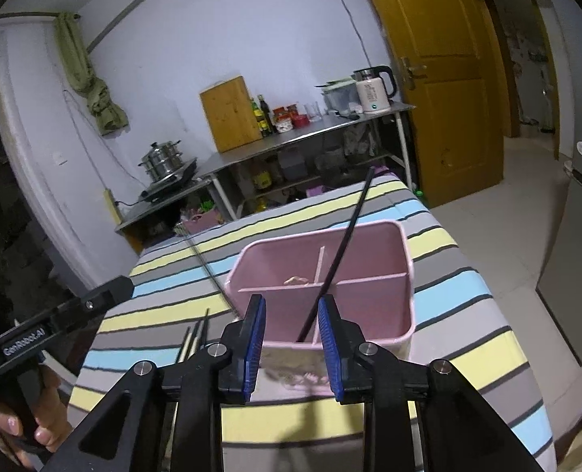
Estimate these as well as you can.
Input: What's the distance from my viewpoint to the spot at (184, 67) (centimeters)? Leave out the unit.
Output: 123.3
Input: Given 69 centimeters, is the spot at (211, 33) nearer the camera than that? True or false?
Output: false
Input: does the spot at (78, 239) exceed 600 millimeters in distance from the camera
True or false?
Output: true
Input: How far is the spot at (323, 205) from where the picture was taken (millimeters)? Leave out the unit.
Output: 544
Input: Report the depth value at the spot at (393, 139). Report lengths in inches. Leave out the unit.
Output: 52.9
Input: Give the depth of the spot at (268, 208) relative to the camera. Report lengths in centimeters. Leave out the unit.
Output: 165.3
